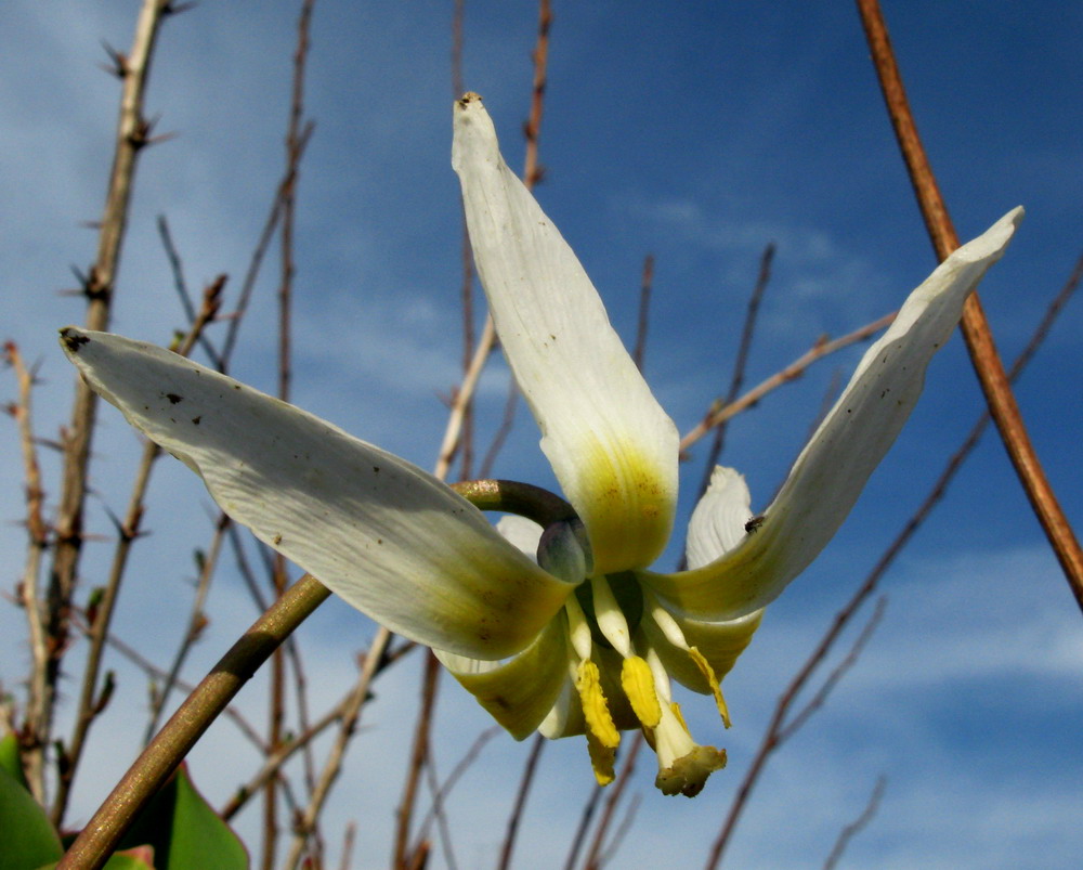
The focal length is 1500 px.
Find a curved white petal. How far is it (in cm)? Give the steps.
Position in the image: (330, 501)
Edges: (62, 332), (538, 631)
Size in the image = sqrt((538 - 62)**2 + (631 - 332)**2) = 562 px
Physical size ~ 3.3 cm
Depth = focal length * physical size / size in the image = 1500 * 3.3 / 562 = 8.8 cm
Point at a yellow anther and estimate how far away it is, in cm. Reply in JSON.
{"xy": [596, 706], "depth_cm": 9.9}
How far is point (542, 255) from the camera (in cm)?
9.6
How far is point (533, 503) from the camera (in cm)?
10.1
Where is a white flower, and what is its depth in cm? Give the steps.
Position in the image: (601, 465)
Edges: (94, 387), (842, 517)
Size in the image = sqrt((842 - 94)**2 + (517 - 387)**2) = 759 px
Physical size ~ 4.8 cm
Depth = focal length * physical size / size in the image = 1500 * 4.8 / 759 = 9.5 cm
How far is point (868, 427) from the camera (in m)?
0.09
